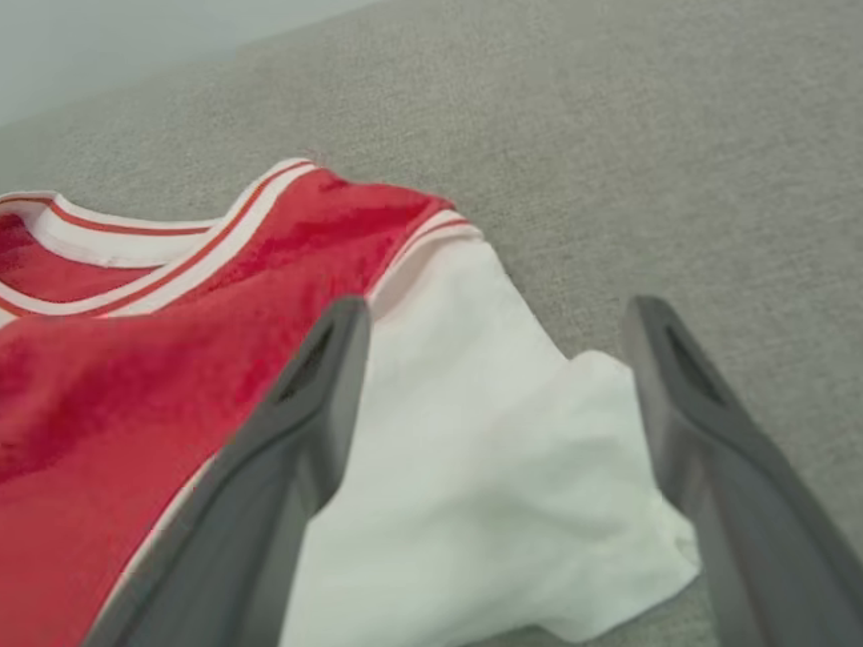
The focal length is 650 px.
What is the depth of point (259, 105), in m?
0.315
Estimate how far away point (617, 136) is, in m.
0.236
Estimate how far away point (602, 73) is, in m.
0.263
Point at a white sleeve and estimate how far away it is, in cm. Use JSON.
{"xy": [500, 526], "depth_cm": 14.7}
